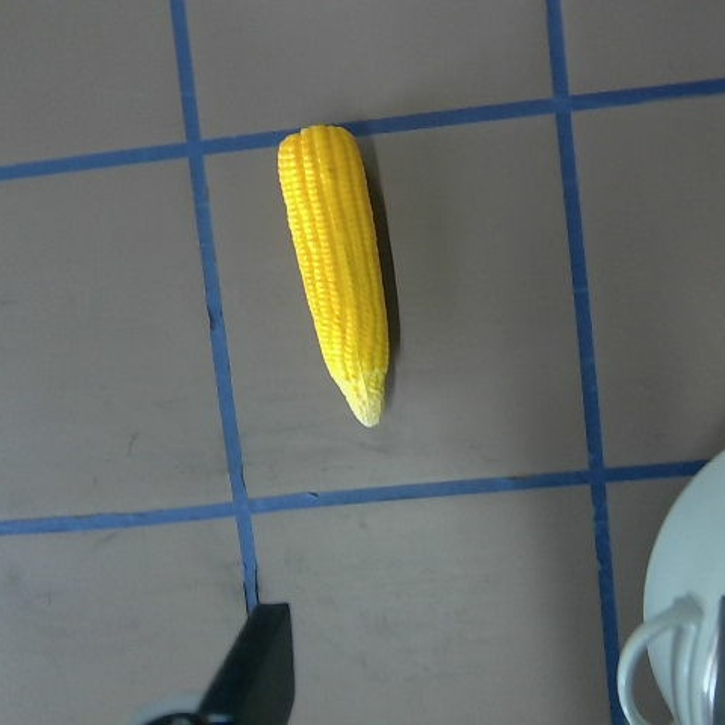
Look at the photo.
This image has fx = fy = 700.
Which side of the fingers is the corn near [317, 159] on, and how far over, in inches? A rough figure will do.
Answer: Left by 3 inches
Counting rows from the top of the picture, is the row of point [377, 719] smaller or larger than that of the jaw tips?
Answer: Larger
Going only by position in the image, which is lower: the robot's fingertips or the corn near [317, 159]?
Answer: The robot's fingertips
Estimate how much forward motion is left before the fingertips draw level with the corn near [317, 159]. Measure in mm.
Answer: 267 millimeters
